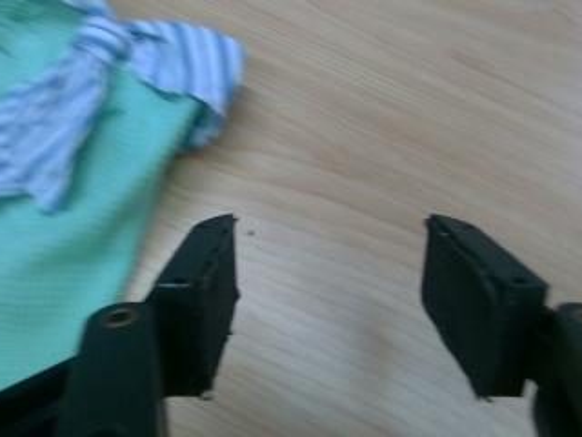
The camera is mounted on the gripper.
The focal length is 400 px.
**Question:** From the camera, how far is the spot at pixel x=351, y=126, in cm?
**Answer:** 17.8 cm

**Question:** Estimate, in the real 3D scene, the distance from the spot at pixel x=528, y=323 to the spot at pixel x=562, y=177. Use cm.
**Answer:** 12.8 cm

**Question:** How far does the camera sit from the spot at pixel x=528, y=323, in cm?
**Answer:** 6.8 cm

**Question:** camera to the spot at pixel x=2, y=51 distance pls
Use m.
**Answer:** 0.187 m

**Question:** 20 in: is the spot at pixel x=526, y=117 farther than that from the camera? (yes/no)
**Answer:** no

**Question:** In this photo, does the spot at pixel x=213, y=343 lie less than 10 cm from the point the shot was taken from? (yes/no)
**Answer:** yes

